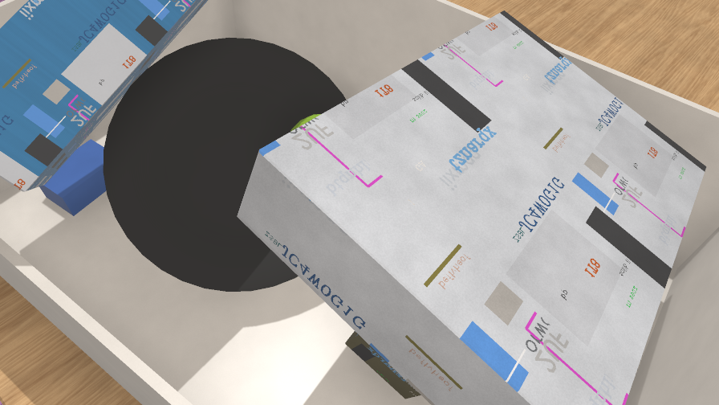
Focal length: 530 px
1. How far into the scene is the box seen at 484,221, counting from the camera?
Around 10.8 inches.
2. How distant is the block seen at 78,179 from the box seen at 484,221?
16.3 inches or so.
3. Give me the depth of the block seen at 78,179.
Close to 20.2 inches.
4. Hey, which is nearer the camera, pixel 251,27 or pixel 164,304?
Should be pixel 164,304.
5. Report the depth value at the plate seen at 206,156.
17.7 inches from the camera.
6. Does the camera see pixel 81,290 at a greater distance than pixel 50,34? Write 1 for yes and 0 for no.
1
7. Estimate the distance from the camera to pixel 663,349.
Roughly 16.4 inches from the viewpoint.
